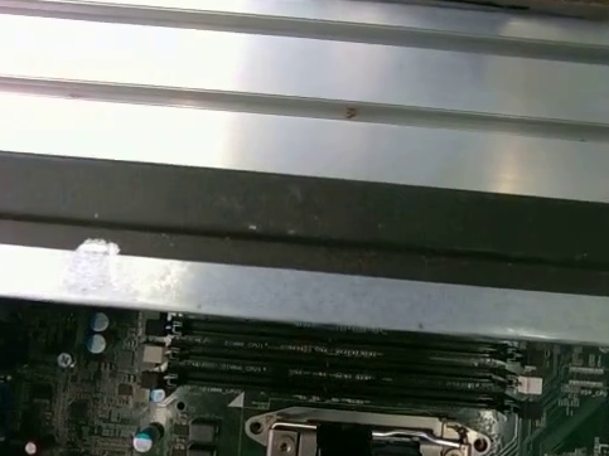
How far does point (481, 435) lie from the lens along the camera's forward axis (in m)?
0.203

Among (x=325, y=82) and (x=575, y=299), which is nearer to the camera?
(x=575, y=299)

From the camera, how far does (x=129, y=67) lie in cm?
24.7

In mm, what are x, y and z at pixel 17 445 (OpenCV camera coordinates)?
(-118, 89, 201)

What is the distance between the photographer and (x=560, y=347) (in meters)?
0.208

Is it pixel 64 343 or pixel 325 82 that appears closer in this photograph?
pixel 64 343

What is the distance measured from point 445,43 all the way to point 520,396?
6.66 inches

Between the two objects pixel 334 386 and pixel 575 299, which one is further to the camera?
pixel 334 386

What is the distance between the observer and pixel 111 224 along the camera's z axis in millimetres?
63

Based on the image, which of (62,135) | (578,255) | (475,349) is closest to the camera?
(578,255)

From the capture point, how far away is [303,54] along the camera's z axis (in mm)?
249

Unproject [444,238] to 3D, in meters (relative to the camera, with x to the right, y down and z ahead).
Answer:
(0.018, 0.001, 0.063)

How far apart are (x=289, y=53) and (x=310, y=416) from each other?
0.556 feet

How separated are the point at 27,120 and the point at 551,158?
9.97 inches

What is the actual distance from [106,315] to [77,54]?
0.424ft

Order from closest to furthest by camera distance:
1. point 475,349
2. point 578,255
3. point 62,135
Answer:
1. point 578,255
2. point 475,349
3. point 62,135

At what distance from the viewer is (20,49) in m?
0.247

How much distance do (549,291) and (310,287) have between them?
31 mm

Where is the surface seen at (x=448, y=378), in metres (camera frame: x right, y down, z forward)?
(0.060, 0.063, 0.204)

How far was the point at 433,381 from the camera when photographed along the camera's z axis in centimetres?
20.4

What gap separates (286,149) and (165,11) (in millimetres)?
91

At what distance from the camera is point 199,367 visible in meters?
0.205

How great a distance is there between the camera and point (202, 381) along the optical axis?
0.668 feet
